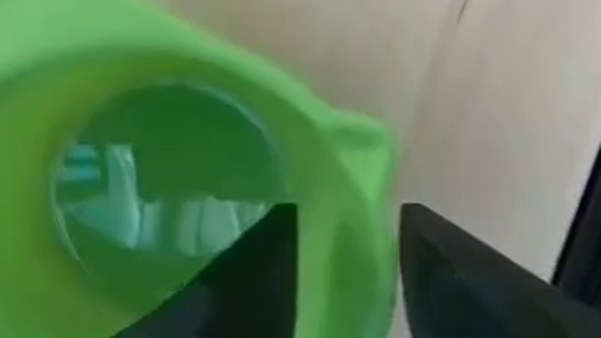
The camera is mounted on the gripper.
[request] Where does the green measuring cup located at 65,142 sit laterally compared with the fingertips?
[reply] 5.9 centimetres left
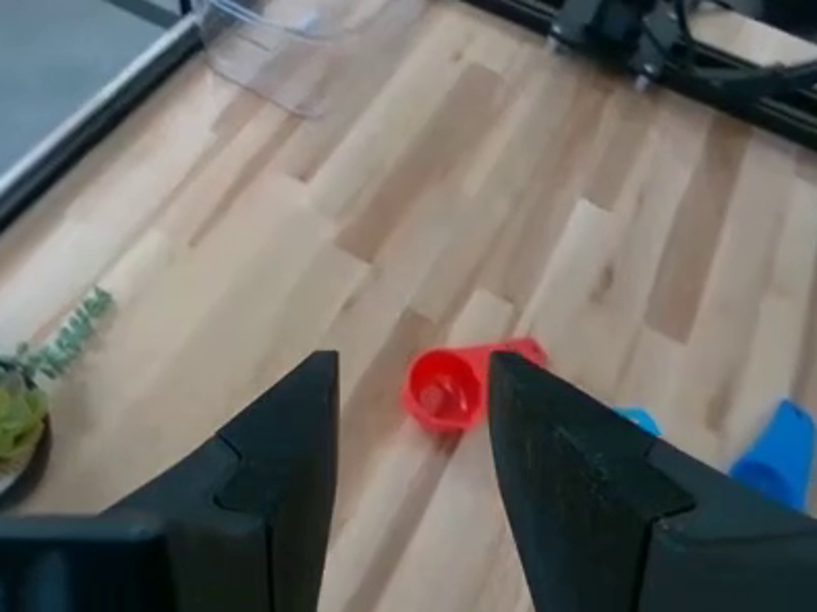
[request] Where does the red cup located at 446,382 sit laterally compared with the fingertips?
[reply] 5.4 centimetres right
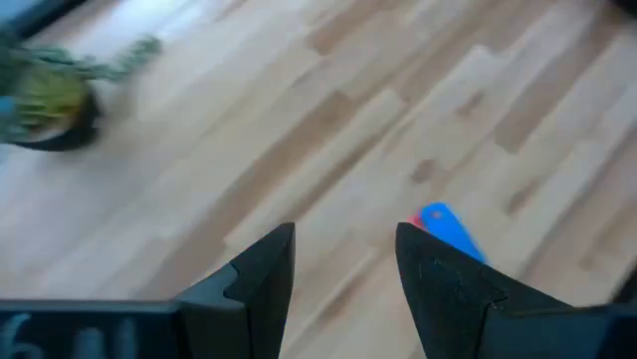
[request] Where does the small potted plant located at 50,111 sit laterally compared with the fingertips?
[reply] 27.4 centimetres left
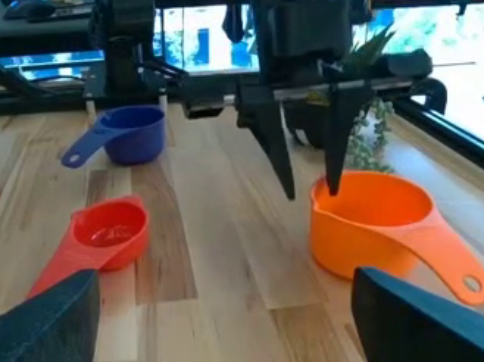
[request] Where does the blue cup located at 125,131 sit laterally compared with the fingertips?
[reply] 7.3 centimetres left
